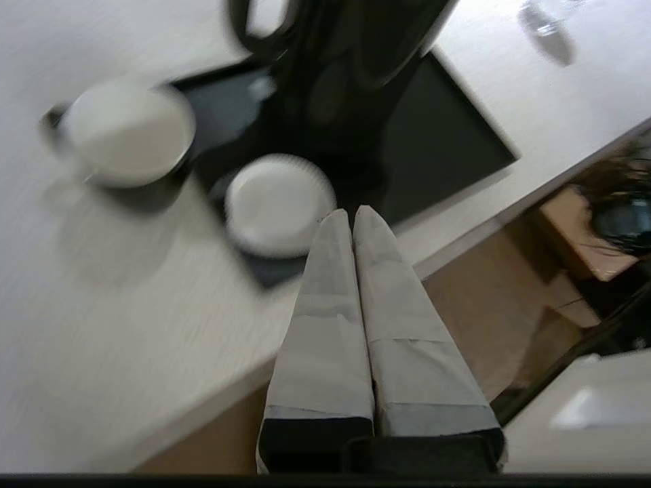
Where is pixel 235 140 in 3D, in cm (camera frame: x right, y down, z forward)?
(-9.4, -10.8, 45.6)

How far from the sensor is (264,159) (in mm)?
442

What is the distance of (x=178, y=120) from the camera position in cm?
34.2

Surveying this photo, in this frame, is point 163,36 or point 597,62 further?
point 597,62

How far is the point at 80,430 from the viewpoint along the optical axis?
1.057 ft

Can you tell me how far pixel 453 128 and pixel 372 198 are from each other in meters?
0.157

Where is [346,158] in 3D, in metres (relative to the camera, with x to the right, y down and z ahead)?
(0.022, -0.093, 0.479)

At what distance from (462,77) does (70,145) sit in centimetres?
48.6

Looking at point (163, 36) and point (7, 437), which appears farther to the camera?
point (163, 36)

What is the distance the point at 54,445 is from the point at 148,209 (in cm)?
20.1

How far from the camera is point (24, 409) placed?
1.041ft

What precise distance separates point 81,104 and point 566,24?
28.52 inches

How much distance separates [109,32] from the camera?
47.2 centimetres

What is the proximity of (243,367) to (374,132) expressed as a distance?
27.2 centimetres

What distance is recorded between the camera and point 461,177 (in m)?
0.516

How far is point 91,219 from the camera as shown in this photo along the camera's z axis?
1.274 feet

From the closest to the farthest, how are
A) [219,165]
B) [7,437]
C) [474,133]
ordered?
[7,437] < [219,165] < [474,133]

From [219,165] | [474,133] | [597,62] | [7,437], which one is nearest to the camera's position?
[7,437]

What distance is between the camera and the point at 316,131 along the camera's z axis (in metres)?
0.444

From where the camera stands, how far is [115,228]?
39.1 centimetres

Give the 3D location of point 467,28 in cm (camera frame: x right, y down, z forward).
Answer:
(20.3, -30.9, 63.4)

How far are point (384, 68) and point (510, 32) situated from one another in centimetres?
39.4

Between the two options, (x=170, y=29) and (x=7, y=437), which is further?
(x=170, y=29)
